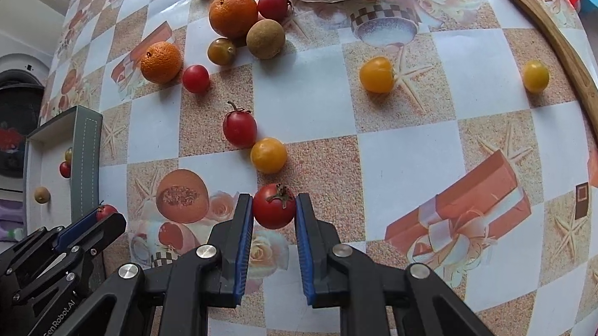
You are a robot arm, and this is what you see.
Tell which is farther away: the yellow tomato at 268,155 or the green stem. The farther one is the yellow tomato.
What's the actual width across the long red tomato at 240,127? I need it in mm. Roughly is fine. Roughly 23 mm.
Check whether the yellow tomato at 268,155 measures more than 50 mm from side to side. no
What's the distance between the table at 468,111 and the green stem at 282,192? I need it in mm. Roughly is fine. My estimate is 124 mm.
